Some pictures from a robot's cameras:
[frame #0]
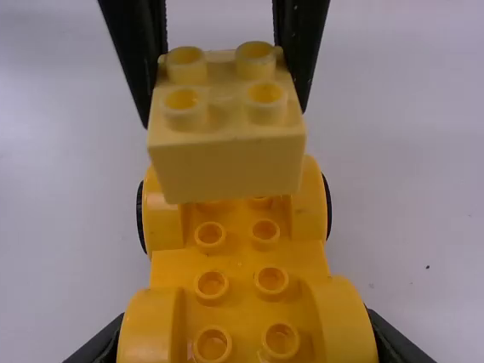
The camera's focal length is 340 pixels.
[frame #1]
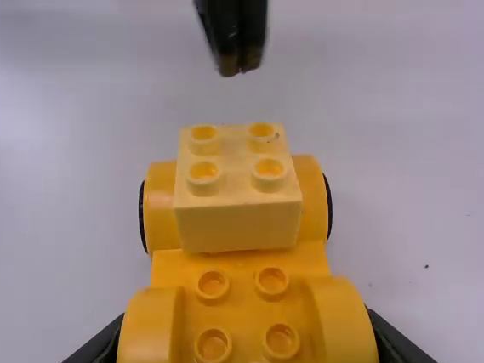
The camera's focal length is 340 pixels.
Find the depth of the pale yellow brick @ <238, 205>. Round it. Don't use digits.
three inches
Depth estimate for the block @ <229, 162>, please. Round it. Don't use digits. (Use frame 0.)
three inches
